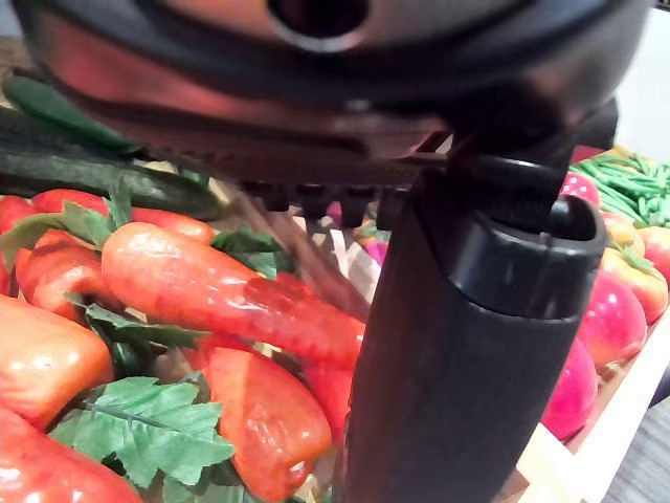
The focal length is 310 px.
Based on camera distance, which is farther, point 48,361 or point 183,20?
point 48,361

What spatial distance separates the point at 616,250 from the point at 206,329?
0.341 meters

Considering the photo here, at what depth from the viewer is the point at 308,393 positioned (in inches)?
5.96

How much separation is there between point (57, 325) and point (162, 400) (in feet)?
0.200

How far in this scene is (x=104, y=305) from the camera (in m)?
0.160

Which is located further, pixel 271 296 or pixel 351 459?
pixel 271 296

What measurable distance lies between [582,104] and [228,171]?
0.062m

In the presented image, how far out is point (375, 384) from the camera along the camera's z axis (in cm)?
6.4

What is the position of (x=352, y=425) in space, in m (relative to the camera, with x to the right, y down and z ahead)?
(0.001, 0.039, 0.075)

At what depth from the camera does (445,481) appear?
2.42 inches

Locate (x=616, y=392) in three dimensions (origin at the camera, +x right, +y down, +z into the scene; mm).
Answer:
(162, 75, 183)

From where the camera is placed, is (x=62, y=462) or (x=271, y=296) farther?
(x=271, y=296)

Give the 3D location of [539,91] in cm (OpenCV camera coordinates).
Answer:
(2.6, -2.4, 4.2)

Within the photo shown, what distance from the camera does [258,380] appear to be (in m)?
0.146

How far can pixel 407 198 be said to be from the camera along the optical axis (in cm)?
6.4

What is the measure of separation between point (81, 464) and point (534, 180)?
0.504 feet

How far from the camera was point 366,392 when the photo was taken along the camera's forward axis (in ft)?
0.221

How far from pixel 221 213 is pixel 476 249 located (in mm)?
242

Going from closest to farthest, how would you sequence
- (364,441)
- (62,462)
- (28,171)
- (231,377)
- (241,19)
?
(241,19) < (364,441) < (62,462) < (231,377) < (28,171)

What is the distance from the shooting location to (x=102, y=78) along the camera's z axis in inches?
1.68

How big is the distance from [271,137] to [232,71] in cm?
1.2

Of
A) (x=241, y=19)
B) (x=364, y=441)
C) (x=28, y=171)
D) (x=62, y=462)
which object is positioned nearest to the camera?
(x=241, y=19)

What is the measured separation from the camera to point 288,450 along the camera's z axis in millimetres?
136
